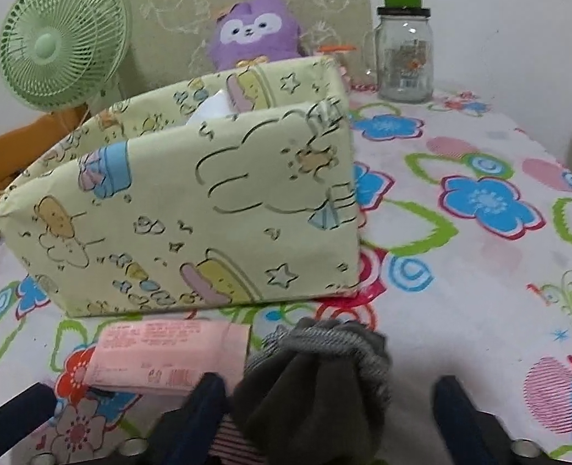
Prompt: State how much farther from the camera the point at (x=463, y=33) is than the point at (x=99, y=166). (in m) Digits only.
Response: 0.340

Prompt: Which of the point at (x=570, y=201) and the point at (x=74, y=122) is at the greater distance from the camera?
Response: point at (x=74, y=122)

Prompt: Which has the lower depth value, the point at (x=335, y=443) or the point at (x=148, y=44)?
Response: point at (x=335, y=443)

Prompt: In this picture, how far from the camera is the point at (x=324, y=279)? (in m) Digits only.
Response: 0.153

Prompt: How far apart, point to point, are the point at (x=335, y=443) and the point at (x=463, y=33)? (in m) Digits only.
Response: 0.632

